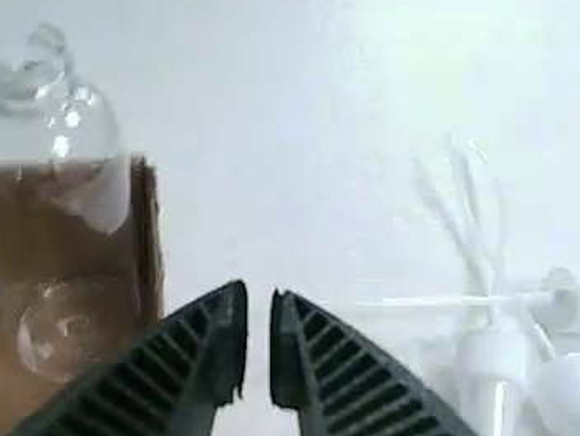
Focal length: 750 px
Out of the cardboard box at (143, 241) and the spot at pixel (216, 209), the one further from the camera is the spot at pixel (216, 209).
By my estimate, the spray tops at (562, 392) are 24.7 centimetres from the camera.
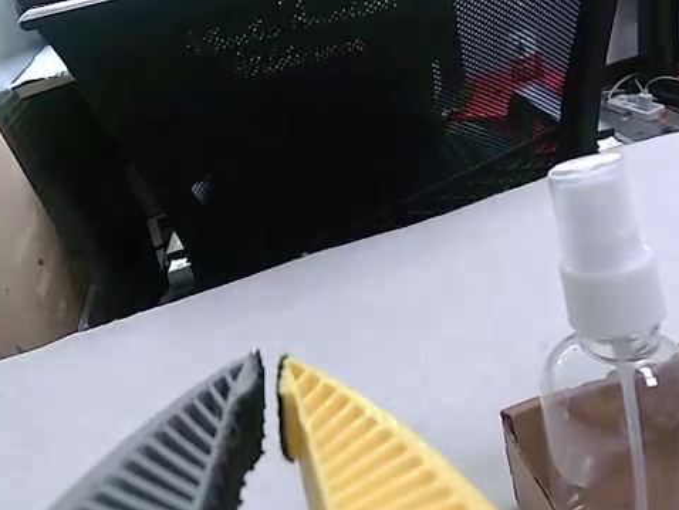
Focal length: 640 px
Out of the capped bottle at (611, 337) and the spot at pixel (449, 378), the one further from the camera is the spot at pixel (449, 378).
By my estimate, the spot at pixel (191, 80) is 50.5 centimetres from the camera.
